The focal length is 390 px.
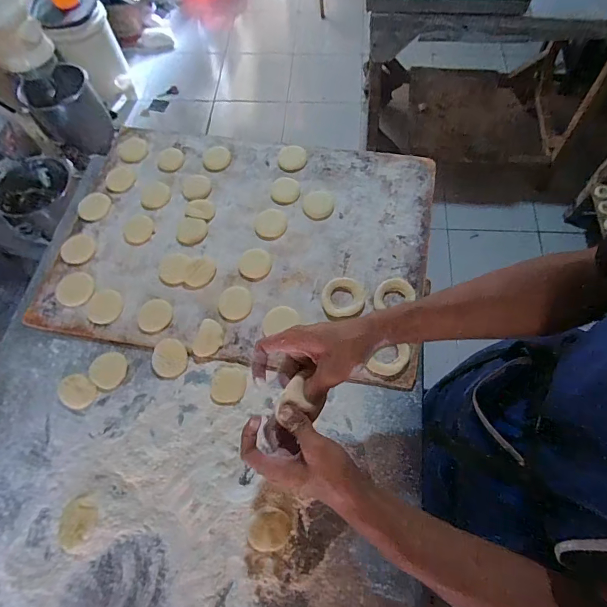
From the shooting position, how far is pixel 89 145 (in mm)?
1826

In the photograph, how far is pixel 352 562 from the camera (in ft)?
1.470

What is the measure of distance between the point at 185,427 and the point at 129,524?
129 mm

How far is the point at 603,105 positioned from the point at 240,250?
5.133 feet

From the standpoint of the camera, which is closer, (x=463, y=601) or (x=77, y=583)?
(x=463, y=601)

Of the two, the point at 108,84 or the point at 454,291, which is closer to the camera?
the point at 454,291

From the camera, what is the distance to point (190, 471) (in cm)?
50.7

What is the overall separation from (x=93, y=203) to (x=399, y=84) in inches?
65.51

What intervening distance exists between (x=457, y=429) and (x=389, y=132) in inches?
57.04

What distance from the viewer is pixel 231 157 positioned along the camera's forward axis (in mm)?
727

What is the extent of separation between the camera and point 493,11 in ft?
3.722

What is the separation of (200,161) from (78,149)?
4.585 feet

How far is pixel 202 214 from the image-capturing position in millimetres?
672

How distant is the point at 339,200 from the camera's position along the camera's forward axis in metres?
0.653

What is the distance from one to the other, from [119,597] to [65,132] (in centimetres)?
186.7

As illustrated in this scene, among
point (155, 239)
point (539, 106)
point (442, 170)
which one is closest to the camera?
point (155, 239)

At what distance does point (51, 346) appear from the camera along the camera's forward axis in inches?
24.06

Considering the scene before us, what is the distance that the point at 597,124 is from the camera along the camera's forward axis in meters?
1.430

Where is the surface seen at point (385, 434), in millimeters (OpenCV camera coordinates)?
(112, 175, 504)

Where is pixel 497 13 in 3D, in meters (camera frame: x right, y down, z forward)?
(0.584, -0.869, 1.144)

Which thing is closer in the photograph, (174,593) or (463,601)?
(463,601)

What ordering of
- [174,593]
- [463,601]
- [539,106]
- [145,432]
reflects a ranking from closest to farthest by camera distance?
[463,601] < [174,593] < [145,432] < [539,106]

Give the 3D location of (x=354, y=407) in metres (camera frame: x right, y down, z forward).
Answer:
(0.071, 0.143, 0.521)
